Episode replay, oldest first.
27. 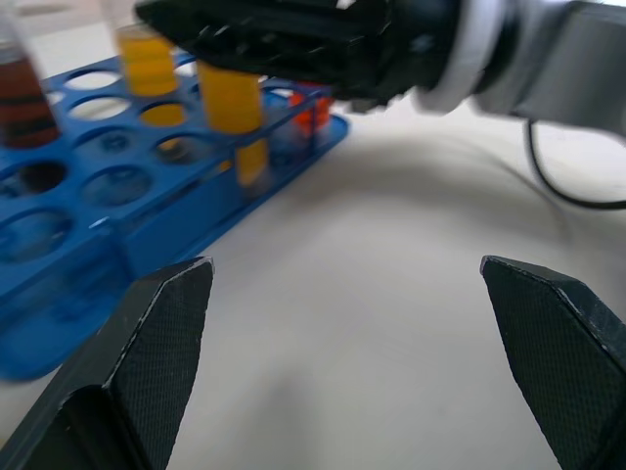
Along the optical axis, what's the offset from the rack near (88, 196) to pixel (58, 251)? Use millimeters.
-32

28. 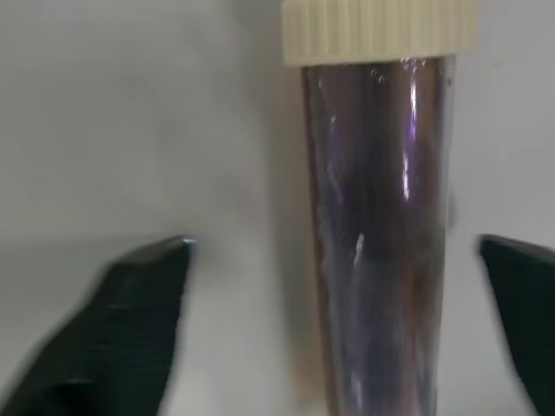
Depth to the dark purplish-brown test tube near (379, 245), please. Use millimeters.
84

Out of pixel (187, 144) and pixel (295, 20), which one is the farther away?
pixel (187, 144)

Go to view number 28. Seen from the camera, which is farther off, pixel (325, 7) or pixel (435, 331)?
pixel (435, 331)

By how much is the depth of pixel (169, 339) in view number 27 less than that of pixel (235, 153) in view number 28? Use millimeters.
28

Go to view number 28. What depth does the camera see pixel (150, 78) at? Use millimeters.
95

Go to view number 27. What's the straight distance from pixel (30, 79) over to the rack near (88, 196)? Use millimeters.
56

